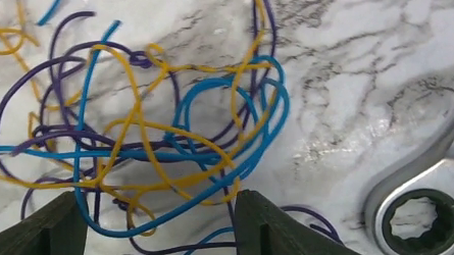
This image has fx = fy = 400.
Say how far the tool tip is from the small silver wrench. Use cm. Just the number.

10.7

